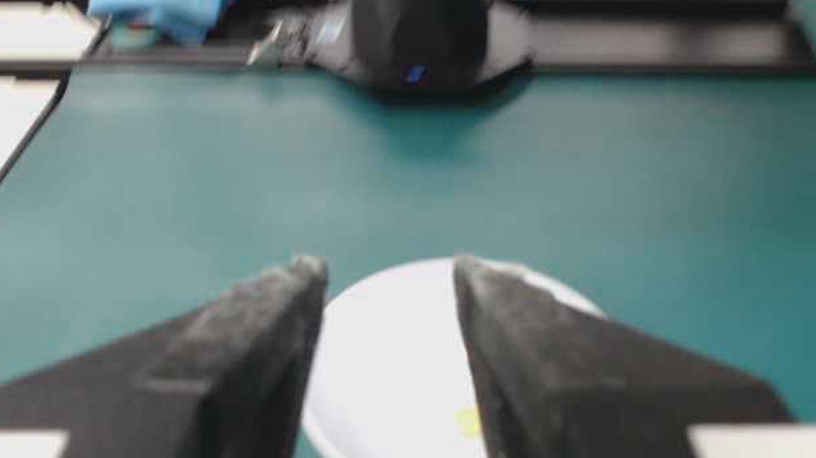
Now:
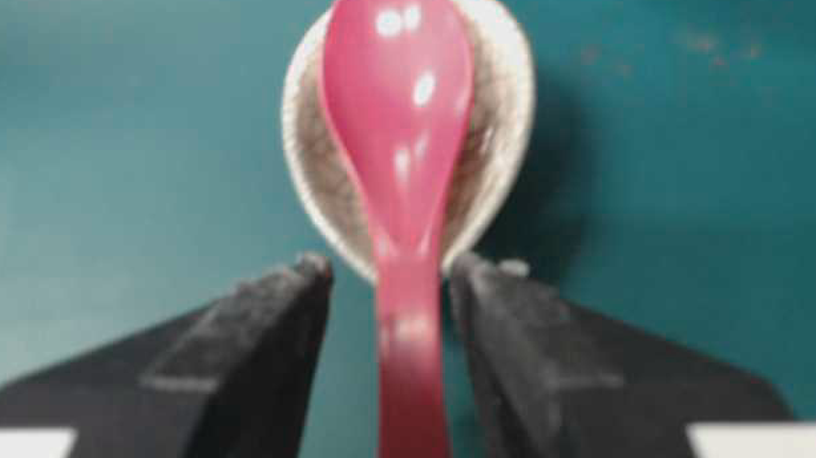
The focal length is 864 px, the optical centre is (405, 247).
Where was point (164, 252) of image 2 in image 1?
out of view
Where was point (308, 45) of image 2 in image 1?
out of view
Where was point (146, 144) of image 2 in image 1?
out of view
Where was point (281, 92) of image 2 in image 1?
out of view
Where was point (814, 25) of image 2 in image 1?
out of view
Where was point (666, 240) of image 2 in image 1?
out of view
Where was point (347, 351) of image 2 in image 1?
out of view
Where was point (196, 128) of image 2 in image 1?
out of view
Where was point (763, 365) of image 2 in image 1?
out of view
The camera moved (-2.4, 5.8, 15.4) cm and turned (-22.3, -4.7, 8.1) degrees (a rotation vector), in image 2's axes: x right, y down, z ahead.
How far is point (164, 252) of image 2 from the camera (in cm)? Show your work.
Match in image 1: out of view, so can't triangulate
Depth: about 23.2 cm
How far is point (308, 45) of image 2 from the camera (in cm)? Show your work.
Match in image 1: out of view, so can't triangulate
Depth: about 22.2 cm
